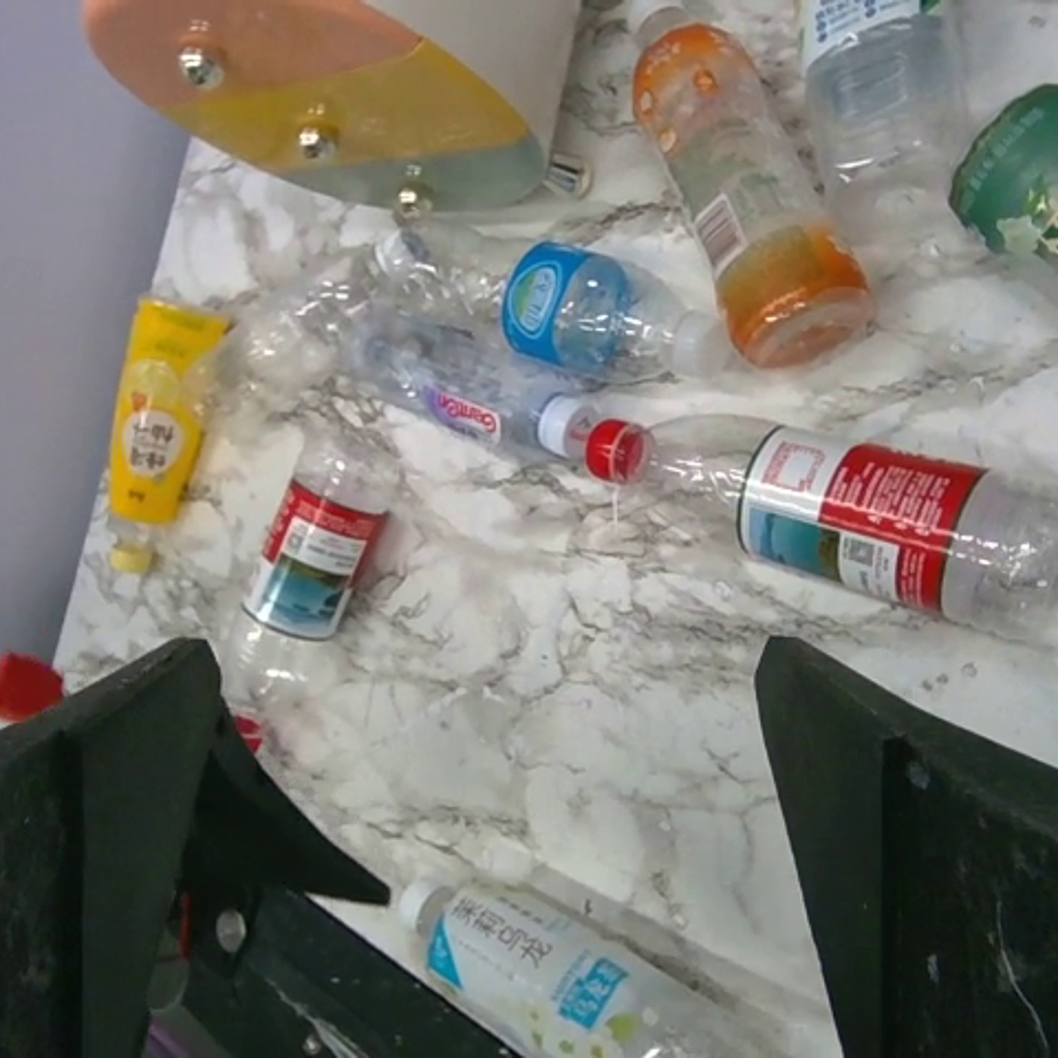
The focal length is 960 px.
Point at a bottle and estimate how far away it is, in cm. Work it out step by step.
Pixel: (787, 274)
Opposite edges: (682, 200), (790, 146)
Apparent size = √((790 - 682)² + (200 - 146)²) = 121 px
True size ≈ 5.5 cm
Depth = focal length · true size / apparent size = 960 · 5.5 / 121 = 43.6 cm
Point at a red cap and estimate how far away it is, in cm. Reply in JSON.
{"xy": [618, 439], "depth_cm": 48.3}
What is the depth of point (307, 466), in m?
0.60
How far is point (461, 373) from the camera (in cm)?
55.3
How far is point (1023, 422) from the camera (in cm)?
41.1
